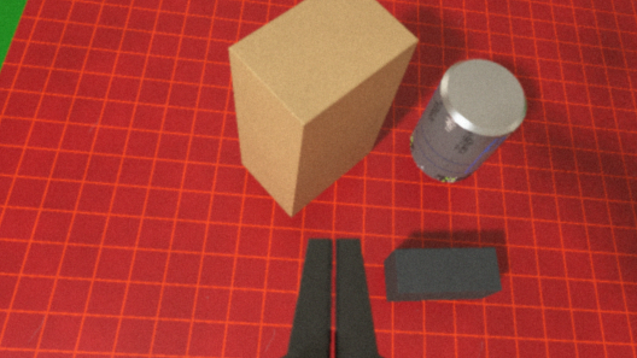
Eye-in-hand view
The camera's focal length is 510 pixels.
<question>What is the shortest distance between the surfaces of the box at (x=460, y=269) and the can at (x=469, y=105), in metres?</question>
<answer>0.075 meters.</answer>
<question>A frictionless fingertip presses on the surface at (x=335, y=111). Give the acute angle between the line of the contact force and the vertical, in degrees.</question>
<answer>90°.</answer>
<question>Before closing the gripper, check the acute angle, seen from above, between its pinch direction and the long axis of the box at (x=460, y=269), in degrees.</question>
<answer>3°.</answer>
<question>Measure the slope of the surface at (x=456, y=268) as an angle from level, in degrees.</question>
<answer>0°.</answer>
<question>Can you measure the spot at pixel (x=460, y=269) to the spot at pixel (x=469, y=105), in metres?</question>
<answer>0.134 meters.</answer>
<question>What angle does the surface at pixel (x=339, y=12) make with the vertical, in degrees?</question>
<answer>90°.</answer>
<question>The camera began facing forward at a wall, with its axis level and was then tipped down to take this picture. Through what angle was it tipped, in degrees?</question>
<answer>68°.</answer>
